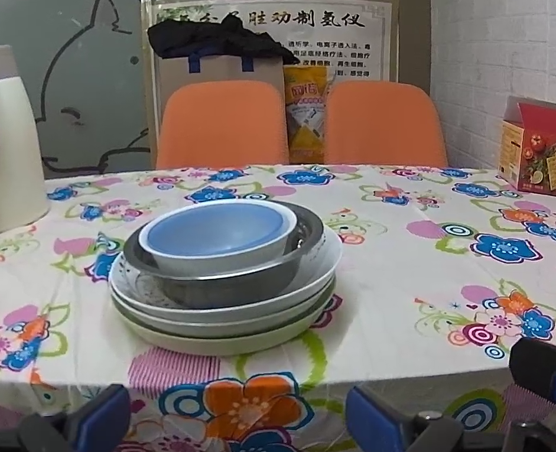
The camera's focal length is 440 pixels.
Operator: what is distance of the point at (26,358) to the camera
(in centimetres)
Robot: The point at (26,358) lies at roughly 27 cm from the camera.
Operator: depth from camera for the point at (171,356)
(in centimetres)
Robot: The distance between the lens and the point at (171,356) is 28 cm.
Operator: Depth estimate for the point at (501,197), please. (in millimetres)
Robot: The point at (501,197) appears at a camera distance of 648 mm.
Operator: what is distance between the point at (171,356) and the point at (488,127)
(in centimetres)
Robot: Straight-line distance, the point at (171,356) to the point at (488,127): 123 cm.
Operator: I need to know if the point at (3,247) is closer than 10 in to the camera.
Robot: No
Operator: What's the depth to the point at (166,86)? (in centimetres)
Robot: In camera coordinates, the point at (166,86) has a depth of 143 cm.
